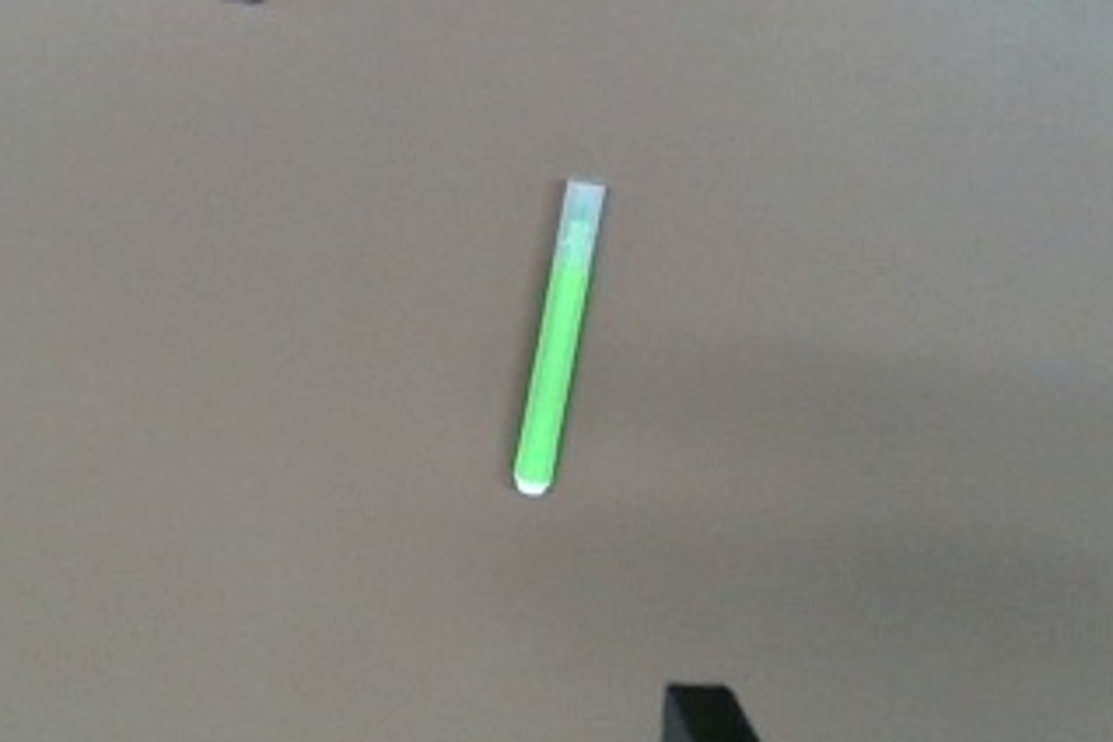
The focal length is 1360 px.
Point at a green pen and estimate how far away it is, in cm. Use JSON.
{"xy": [554, 330], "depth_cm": 55.8}
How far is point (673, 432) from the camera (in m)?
0.572
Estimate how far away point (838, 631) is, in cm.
58.7
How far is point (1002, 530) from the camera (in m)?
0.579
